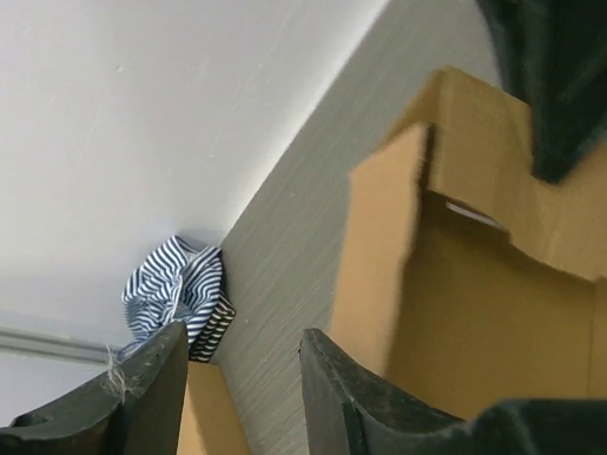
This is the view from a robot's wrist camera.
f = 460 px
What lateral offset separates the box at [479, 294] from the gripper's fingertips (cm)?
right 12.1 centimeters

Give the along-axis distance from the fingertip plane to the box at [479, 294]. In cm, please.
around 6.1 centimeters

